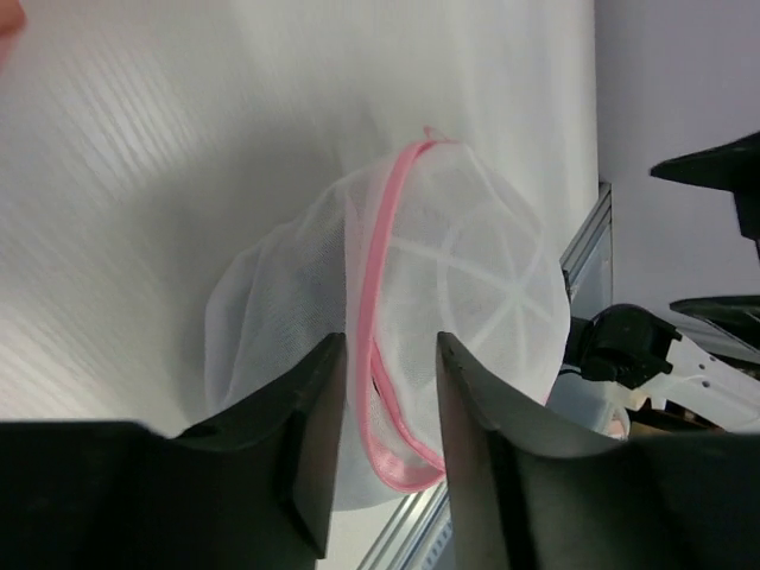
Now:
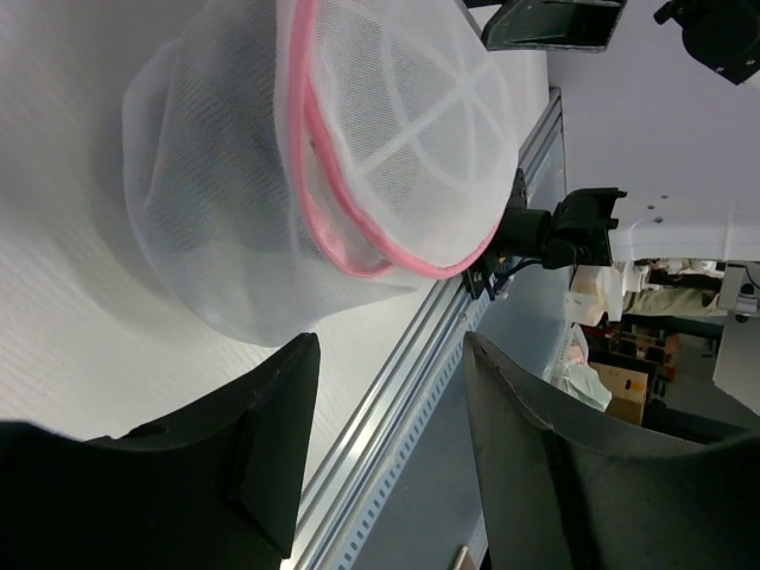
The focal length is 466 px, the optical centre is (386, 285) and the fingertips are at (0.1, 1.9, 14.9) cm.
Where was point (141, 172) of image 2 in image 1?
[221, 375]
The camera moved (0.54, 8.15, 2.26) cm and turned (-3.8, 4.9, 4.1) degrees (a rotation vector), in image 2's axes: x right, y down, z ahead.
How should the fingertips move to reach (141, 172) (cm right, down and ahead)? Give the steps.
In image 1: (221, 375)
Lens distortion: small
Without the rotation = (221, 375) rotated by (3.8, -4.9, -4.1) degrees = (183, 359)
Shift in y = 359 − 172 = 187 px
Pixels from centre = 359 − 285 = 74 px
Depth = (focal length × move down − pixels from centre × move ahead) / shift = (466 × 8.15 − 74 × 2.26) / 187 = (3797.9 − 167.24) / 187 = 3630.66 / 187 = 19.4 cm
Right of the camera = (x − centre x) × depth / focal length = (141 − 386) × 19.4 / 466 = -10.2 cm
Down from the camera = (y − centre y) × depth / focal length = (172 − 285) × 19.4 / 466 = -4.7 cm
Offset = (right, down, depth) − fingertips = (-10.2, -4.7, 19.4) − (0.1, 1.9, 14.9) = (-10.3, -6.6, 4.5) cm
Between the fingers? no
